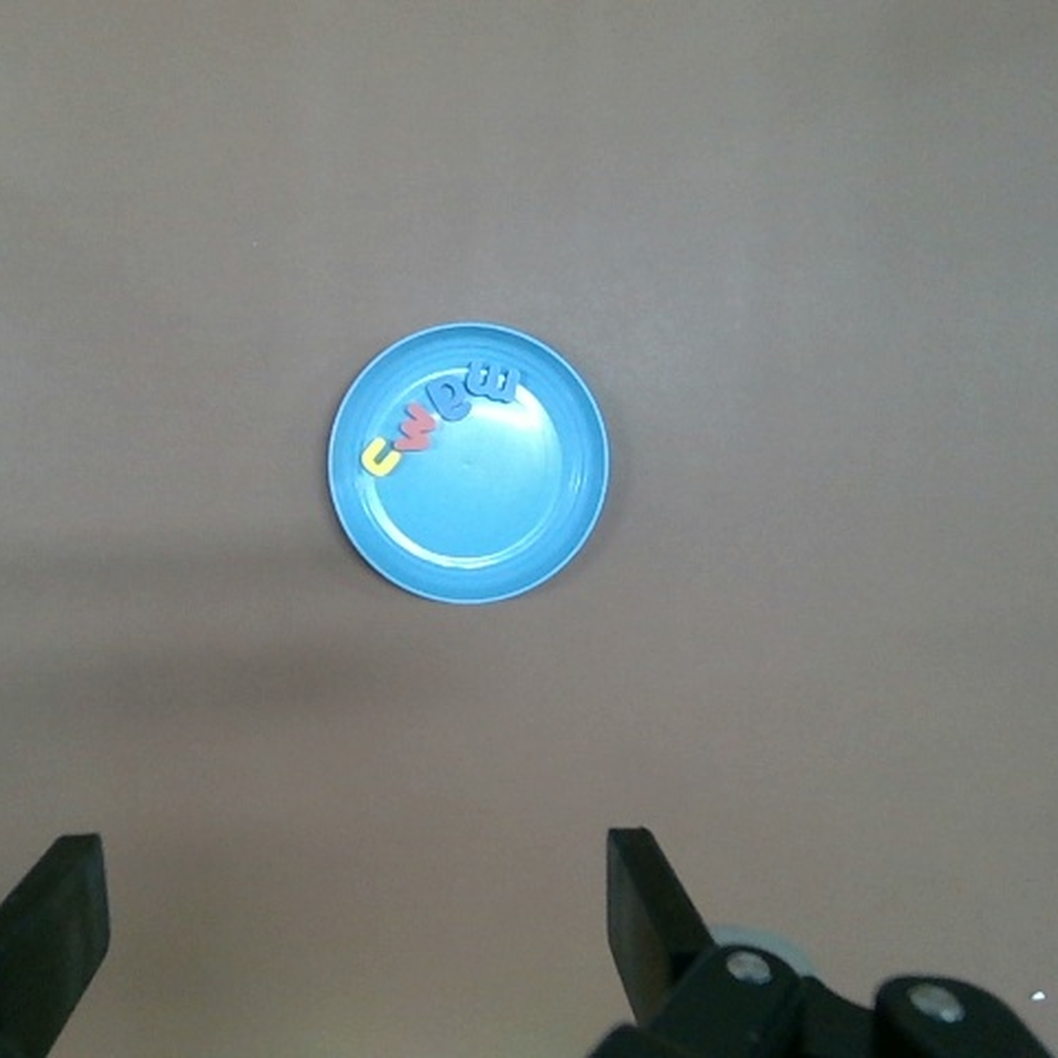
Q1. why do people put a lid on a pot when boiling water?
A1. to trap heat so it boils faster

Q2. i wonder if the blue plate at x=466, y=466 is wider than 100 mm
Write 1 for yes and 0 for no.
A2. 1

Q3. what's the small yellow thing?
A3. It's a letter piece shaped like a U.

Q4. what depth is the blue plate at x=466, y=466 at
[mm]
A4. 619

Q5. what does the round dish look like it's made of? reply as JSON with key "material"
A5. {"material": "plastic"}

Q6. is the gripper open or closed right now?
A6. The gripper is open.

